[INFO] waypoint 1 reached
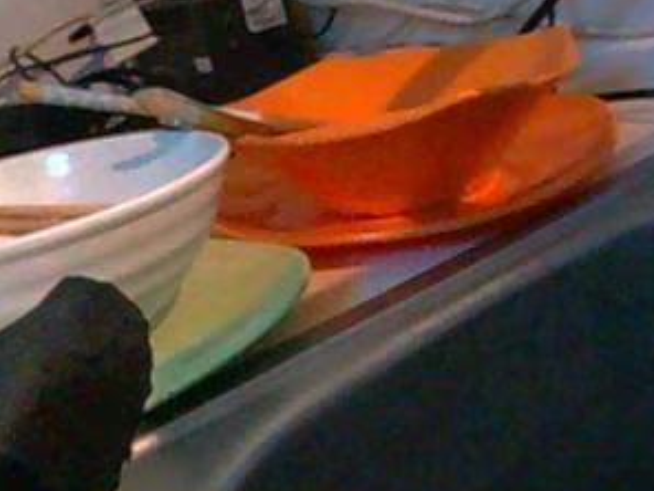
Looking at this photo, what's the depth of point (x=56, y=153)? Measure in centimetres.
I'd estimate 40.4 centimeters.
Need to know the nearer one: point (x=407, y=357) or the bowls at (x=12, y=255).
the bowls at (x=12, y=255)
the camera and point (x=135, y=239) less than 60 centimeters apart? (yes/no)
Yes.
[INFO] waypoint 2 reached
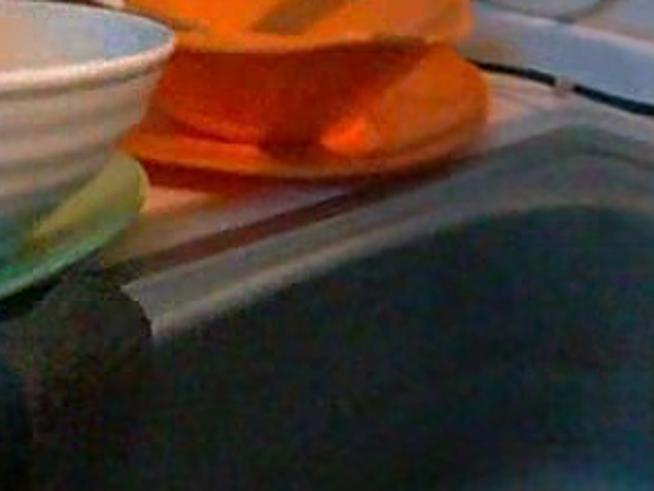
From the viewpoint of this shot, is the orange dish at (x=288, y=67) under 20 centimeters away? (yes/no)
No.
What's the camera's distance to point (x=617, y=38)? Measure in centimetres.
Looks like 49.4 centimeters.
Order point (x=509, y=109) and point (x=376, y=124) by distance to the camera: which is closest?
Pretty sure it's point (x=376, y=124).
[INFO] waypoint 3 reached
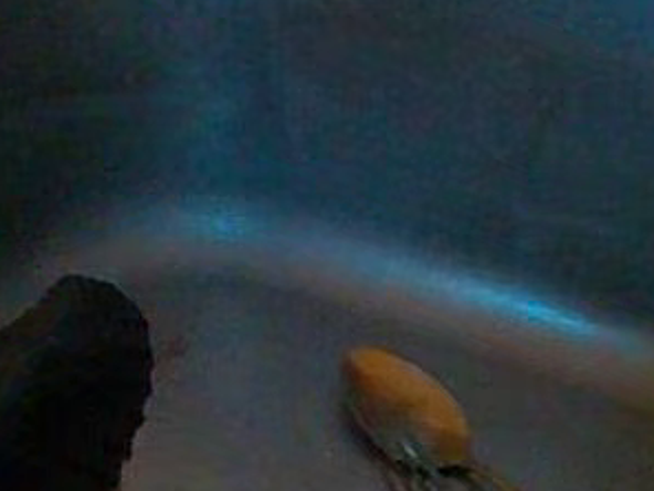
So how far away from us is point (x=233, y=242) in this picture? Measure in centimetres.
Point (x=233, y=242) sits about 43.1 centimeters away.
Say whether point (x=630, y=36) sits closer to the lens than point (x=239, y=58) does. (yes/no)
Yes.
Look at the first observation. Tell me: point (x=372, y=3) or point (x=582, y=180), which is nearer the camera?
Should be point (x=582, y=180).
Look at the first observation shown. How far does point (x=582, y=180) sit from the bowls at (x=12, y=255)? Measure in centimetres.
About 26.6 centimeters.
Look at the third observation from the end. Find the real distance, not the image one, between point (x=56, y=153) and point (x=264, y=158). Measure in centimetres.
9.2 centimeters
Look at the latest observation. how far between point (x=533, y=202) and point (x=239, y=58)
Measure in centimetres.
roughly 14.4 centimeters
